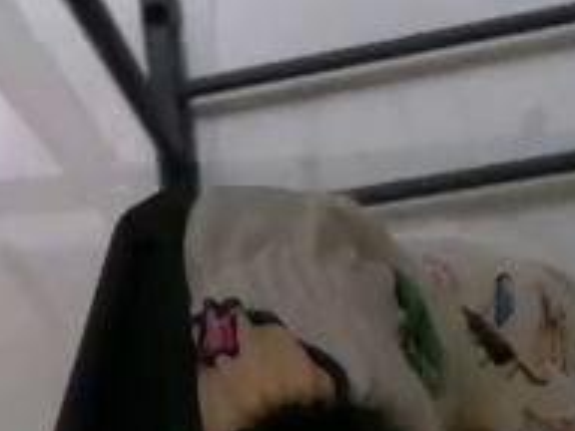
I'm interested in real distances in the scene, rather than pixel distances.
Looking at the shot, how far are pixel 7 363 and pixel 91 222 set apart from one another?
0.511ft

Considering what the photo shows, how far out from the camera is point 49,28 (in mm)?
1000

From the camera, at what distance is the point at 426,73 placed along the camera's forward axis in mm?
949

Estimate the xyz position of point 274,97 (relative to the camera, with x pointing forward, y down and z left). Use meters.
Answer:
(0.956, -0.112, 0.019)

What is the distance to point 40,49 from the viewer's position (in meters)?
0.993

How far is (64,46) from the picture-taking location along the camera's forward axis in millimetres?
992

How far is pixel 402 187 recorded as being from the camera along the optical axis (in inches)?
35.47

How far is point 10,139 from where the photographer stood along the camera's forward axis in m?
0.962

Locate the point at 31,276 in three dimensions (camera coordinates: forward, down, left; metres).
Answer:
(0.910, 0.059, 0.247)

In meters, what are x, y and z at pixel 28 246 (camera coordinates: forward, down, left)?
(0.922, 0.030, 0.253)

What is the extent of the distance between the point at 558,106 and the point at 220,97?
0.303 metres

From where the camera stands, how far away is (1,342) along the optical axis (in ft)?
2.921

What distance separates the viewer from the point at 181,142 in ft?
2.987

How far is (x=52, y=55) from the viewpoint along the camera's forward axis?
38.97 inches
